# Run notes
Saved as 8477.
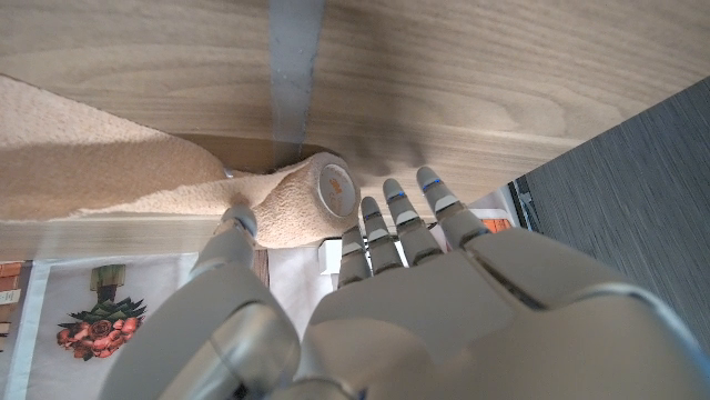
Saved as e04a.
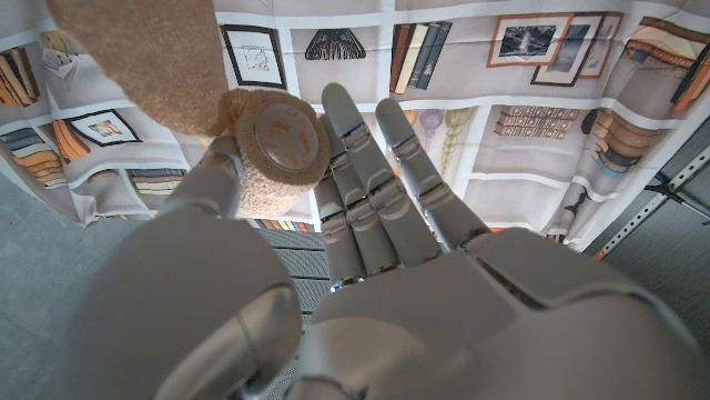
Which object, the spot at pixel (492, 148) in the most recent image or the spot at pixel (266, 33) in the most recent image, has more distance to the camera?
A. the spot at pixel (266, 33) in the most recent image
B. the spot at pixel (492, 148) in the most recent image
B. the spot at pixel (492, 148) in the most recent image
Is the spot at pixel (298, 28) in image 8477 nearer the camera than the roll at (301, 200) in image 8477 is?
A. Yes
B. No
A. Yes
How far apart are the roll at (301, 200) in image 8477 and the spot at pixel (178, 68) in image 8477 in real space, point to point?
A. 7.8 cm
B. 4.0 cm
A. 7.8 cm
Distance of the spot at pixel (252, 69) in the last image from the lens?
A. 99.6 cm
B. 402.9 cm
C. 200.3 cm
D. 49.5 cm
D. 49.5 cm
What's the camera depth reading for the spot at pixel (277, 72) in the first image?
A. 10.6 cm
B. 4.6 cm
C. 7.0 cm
A. 10.6 cm
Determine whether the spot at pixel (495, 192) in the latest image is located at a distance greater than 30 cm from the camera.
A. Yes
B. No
A. Yes
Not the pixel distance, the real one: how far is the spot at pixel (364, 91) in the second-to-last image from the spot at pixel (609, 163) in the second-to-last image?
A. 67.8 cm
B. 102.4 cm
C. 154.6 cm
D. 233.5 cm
C. 154.6 cm
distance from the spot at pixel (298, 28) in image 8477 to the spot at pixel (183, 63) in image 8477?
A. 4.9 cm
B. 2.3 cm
A. 4.9 cm
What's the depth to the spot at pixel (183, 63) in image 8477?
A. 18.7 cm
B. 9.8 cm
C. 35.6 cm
B. 9.8 cm
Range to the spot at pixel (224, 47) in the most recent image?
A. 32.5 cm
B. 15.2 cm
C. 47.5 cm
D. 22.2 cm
C. 47.5 cm
